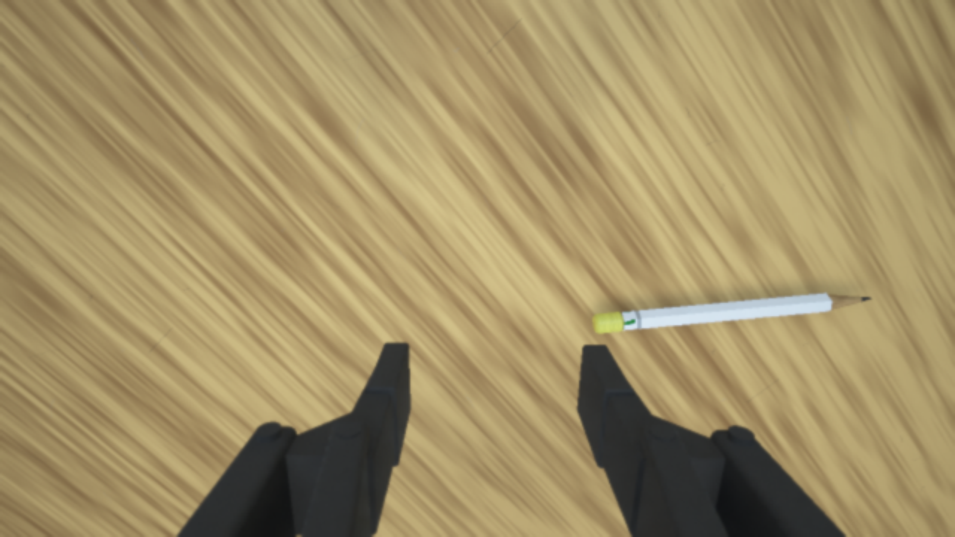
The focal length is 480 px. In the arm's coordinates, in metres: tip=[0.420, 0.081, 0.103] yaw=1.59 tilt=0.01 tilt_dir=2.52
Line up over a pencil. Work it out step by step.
Pencil: pixel (721, 312)
Where the gripper would land: (487, 297)
Error right in the picture ≈ 0.094 m
Error up in the picture ≈ -0.003 m
Picture right, in the arm's axes = (cos(yaw), sin(yaw)) = (cos(1.59), sin(1.59)) = (-0.019, 1.000)
Picture up, in the arm's axes = (-sin(yaw), cos(yaw)) = (-1.000, -0.019)
Move = error right × picture right + error up × picture up = 0.094 × (-0.019, 1.000) + (-0.003) × (-1.000, -0.019) = (0.001, 0.094) m
Goal = tip + move = (0.420, 0.081) + (0.001, 0.094) = (0.421, 0.175) m
Length of the move = √(0.001² + 0.094²) = 0.094 m
Lined up before the move (within 0.02 m)? 0.094 ≥ 0.02, so no
